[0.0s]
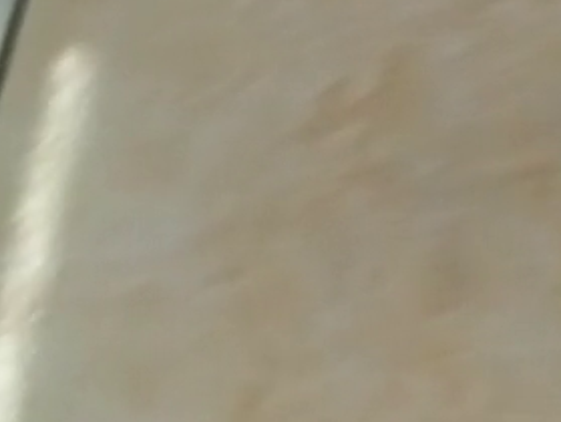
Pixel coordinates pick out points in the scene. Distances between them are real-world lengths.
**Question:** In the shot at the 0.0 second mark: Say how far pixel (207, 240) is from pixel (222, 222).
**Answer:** 0.3 inches

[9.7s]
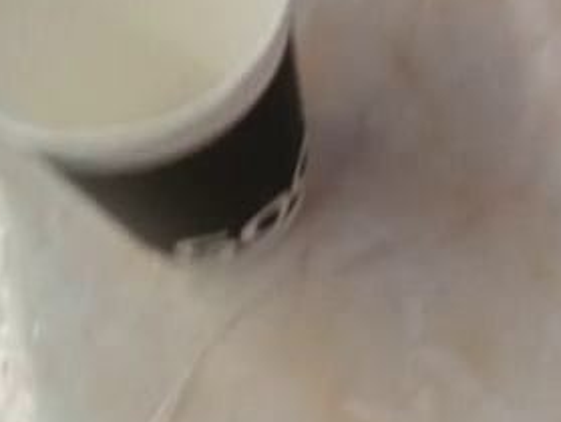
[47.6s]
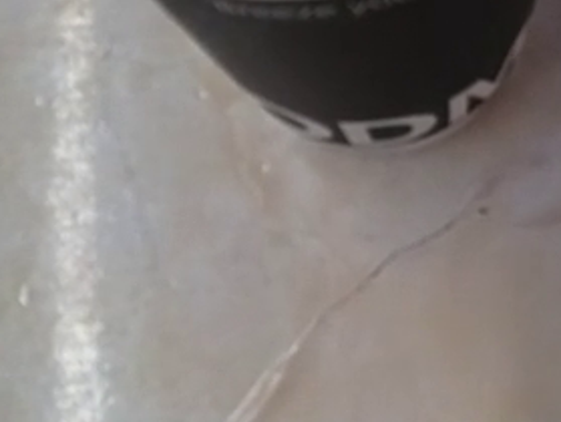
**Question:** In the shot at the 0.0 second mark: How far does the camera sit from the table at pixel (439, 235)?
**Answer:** 12.6 inches

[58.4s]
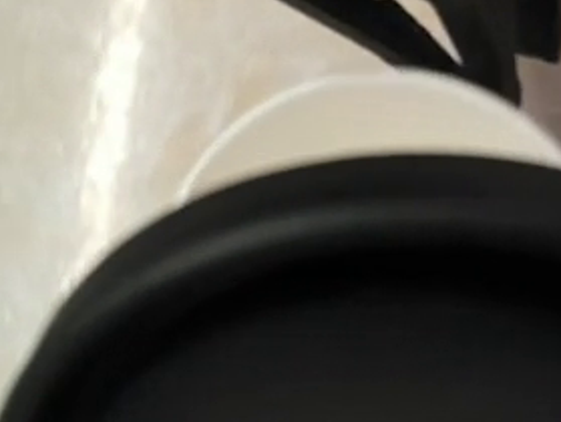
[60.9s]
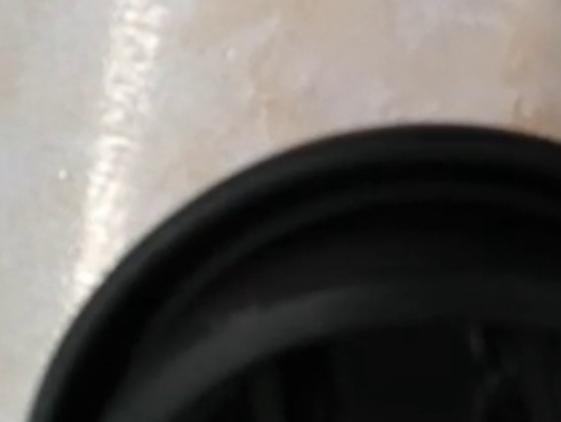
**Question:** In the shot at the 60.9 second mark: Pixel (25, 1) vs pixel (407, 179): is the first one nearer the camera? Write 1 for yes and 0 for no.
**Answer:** 0

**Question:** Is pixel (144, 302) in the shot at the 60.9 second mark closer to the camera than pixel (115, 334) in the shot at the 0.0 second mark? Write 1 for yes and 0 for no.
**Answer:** 1

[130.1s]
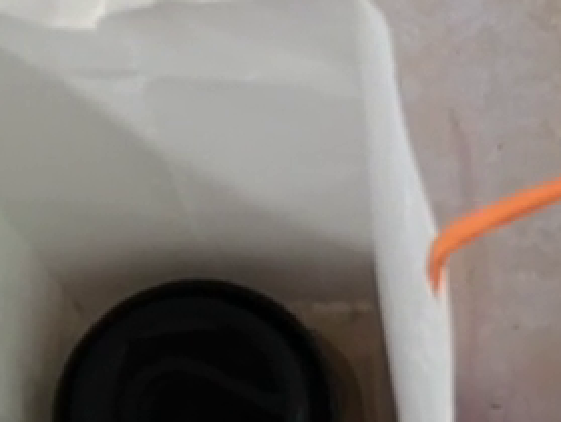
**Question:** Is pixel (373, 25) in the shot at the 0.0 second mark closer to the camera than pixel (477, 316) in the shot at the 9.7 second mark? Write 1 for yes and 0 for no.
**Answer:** 0

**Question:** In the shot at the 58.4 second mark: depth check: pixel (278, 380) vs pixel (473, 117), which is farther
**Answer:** pixel (473, 117)

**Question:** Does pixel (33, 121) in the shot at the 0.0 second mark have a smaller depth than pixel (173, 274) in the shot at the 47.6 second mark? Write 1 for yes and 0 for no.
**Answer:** 0

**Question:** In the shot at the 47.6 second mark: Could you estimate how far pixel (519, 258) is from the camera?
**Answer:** 8.1 inches

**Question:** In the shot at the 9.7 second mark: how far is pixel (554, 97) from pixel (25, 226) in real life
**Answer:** 7.2 inches

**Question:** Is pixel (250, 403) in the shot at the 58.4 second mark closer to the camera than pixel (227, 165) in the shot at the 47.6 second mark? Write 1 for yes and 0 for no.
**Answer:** 1

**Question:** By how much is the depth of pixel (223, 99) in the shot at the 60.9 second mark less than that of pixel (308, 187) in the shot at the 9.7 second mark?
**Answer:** 4.5 inches

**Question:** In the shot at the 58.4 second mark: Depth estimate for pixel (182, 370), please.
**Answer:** 3.1 inches

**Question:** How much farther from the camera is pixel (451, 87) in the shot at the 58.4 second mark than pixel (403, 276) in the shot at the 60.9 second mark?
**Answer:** 4.7 inches

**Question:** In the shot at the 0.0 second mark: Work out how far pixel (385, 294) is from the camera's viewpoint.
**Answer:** 12.3 inches

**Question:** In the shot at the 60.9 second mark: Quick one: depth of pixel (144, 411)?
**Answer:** 3.4 inches

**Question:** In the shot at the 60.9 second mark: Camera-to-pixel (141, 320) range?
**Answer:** 4.2 inches

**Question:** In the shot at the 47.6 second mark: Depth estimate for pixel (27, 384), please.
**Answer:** 8.6 inches

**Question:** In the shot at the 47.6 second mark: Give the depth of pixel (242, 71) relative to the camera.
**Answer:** 6.7 inches

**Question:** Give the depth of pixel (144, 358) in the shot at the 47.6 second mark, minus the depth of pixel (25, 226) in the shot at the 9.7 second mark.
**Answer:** -5.1 inches

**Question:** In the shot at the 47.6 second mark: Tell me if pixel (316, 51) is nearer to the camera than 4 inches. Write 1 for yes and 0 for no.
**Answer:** 0

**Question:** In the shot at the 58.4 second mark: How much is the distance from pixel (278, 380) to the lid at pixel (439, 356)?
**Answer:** 0.4 inches

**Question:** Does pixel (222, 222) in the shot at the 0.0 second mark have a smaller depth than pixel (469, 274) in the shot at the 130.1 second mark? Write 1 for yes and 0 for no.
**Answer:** 1

